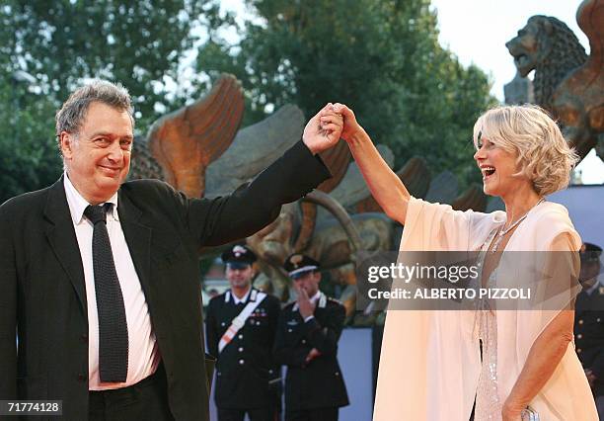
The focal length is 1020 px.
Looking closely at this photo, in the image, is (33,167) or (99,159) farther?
(33,167)

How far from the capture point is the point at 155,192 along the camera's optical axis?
302cm

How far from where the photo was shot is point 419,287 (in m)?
3.33

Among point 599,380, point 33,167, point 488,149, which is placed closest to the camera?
point 488,149

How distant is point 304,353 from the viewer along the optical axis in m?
7.57

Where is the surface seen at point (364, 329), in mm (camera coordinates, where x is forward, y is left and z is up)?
(8453, -519, -984)

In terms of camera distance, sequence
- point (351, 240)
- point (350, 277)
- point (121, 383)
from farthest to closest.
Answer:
point (350, 277)
point (351, 240)
point (121, 383)

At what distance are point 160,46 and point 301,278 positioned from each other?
2572cm

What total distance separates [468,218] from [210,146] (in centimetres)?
643

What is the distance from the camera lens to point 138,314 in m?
2.76

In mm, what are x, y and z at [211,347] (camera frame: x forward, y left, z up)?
(7914, 700, -1059)

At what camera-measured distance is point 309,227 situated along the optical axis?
1239 cm

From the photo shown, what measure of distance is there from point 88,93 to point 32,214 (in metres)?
0.37

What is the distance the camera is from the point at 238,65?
29.8 m

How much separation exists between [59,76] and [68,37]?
136 centimetres

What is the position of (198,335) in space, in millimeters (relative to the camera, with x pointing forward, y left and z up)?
(2840, 287, -347)

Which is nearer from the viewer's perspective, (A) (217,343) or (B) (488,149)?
(B) (488,149)

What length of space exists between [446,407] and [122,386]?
3.39 feet

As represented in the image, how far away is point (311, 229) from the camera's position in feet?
40.8

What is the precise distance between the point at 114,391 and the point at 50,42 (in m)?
31.2

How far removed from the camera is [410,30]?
3114cm

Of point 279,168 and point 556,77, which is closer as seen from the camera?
point 279,168

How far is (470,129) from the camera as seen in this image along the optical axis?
99.5ft
